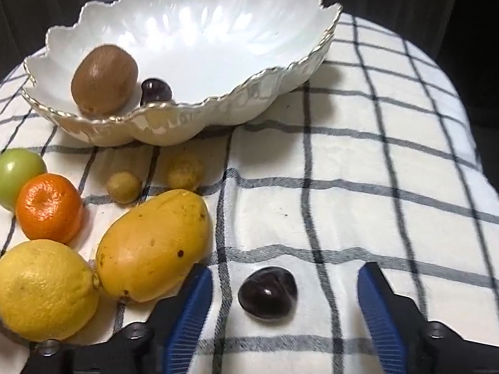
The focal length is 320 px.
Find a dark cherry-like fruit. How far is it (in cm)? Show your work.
Position in the image: (267, 294)
Opposite edges: (247, 278), (292, 307)
Apparent span = √((292 − 247)² + (307 − 278)²) = 54 px
Physical span ≈ 2.6 cm
Depth = focal length × physical span / apparent span = 320 × 2.6 / 54 = 15.4 cm
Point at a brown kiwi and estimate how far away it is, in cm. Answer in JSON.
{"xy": [105, 80], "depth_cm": 20.7}
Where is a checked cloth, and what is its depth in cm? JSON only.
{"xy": [360, 165], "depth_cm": 22.1}
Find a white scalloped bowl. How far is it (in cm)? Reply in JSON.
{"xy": [232, 41], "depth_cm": 31.7}
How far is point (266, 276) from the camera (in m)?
0.148
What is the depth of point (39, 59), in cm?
20.7
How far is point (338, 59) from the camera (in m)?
0.309
